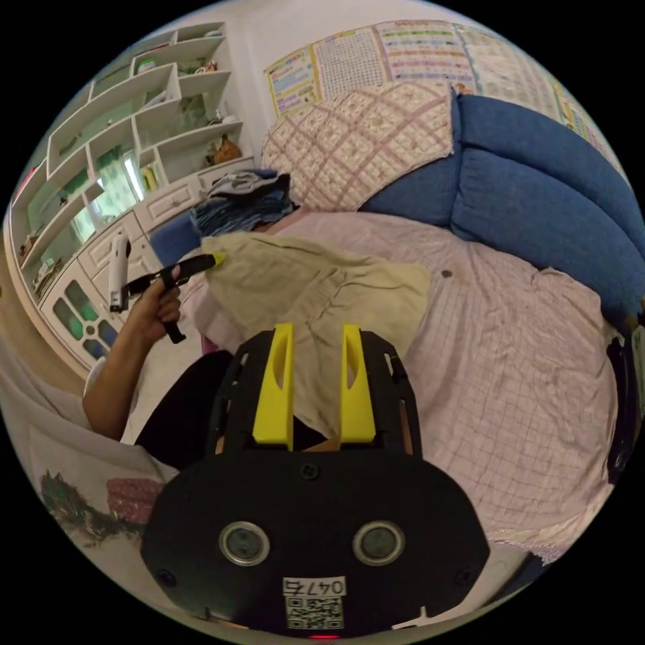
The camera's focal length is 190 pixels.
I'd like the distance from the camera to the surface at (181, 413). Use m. roughly 0.302 m
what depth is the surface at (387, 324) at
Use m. roughly 0.349 m
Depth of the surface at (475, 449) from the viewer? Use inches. roughly 7.8 in
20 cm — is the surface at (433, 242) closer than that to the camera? no
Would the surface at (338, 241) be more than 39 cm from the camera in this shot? yes
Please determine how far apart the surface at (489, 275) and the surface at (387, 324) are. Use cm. roughly 39.1 cm
